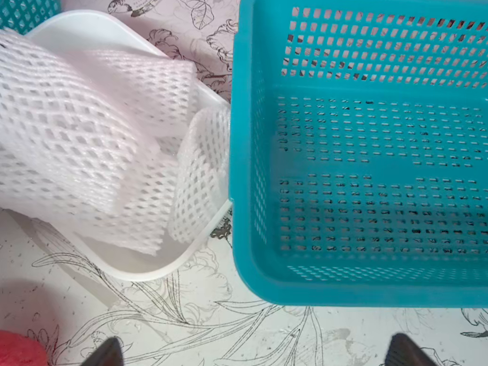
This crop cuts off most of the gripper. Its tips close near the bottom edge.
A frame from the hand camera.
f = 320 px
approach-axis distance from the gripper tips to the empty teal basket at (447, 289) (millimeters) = 92
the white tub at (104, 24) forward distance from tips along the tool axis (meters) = 0.280
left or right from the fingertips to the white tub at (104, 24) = left
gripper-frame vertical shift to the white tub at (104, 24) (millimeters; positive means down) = -71
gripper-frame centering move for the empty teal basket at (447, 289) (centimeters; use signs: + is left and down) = (-12.3, 6.6)
